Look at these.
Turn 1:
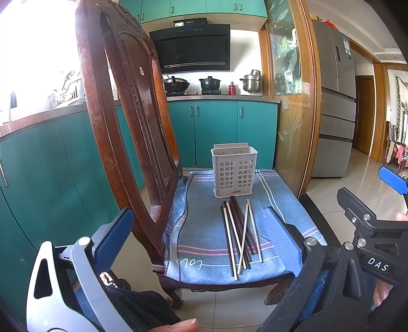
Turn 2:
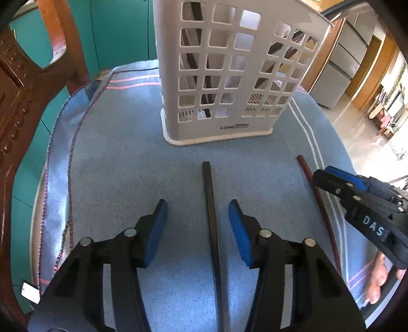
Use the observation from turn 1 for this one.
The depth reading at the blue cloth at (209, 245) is thirteen inches.
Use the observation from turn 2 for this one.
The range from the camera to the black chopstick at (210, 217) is five inches.
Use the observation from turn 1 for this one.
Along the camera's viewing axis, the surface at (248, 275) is ten inches out.
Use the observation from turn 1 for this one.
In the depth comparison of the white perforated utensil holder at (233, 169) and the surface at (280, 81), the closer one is the white perforated utensil holder at (233, 169).
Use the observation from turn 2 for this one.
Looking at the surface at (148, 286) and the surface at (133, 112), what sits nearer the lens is the surface at (148, 286).
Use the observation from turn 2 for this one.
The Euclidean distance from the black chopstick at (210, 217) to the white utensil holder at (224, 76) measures four inches.
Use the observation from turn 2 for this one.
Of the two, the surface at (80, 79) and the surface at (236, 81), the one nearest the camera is the surface at (236, 81).
